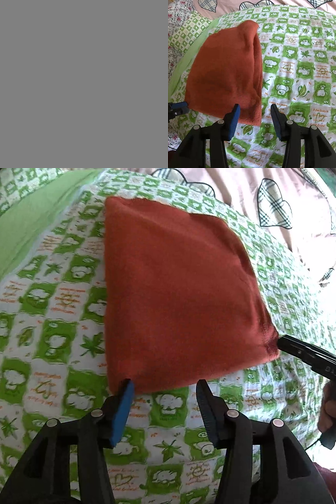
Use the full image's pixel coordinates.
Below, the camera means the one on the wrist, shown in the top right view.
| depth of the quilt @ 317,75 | 13.3 centimetres |
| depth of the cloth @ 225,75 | 16.1 centimetres |
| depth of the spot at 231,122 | 8.1 centimetres |
